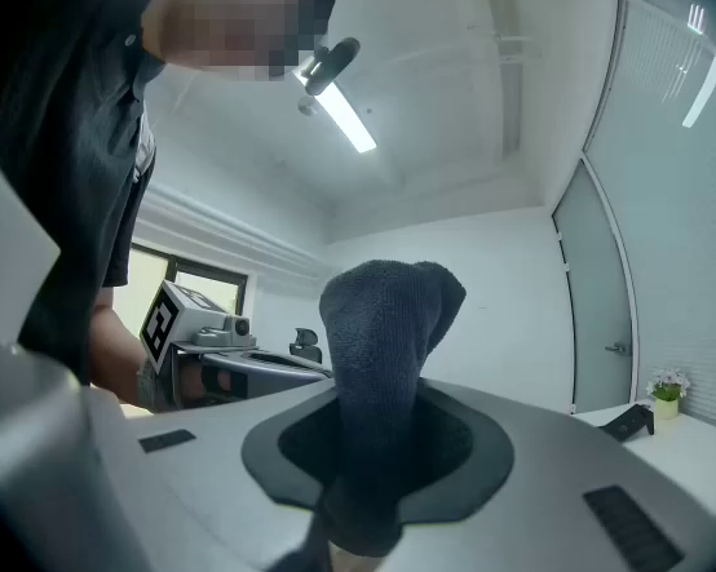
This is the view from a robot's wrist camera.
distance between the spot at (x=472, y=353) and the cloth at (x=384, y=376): 6.7 ft.
